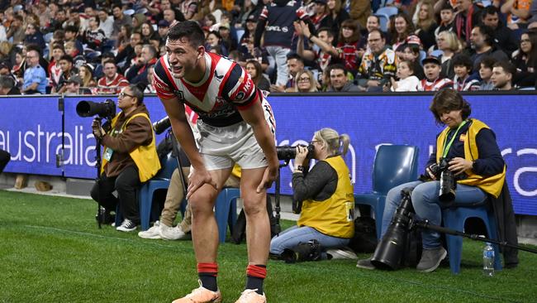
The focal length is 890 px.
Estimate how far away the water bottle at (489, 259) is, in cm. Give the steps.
Edge pixels: (488, 242), (488, 276)
Real size: about 27.1 cm
Size in the image = 276 - 242 = 34 px
Distance from the camera = focal length * real size / size in the image = 890 * 27.1 / 34 = 709.4 cm
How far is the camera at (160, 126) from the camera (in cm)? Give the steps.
Edge pixels: (153, 129), (170, 121)
Real size: about 18.0 cm
Size in the image = sqrt((170 - 153)^2 + (129 - 121)^2) = 19 px
Distance from the camera = focal length * real size / size in the image = 890 * 18.0 / 19 = 843.2 cm
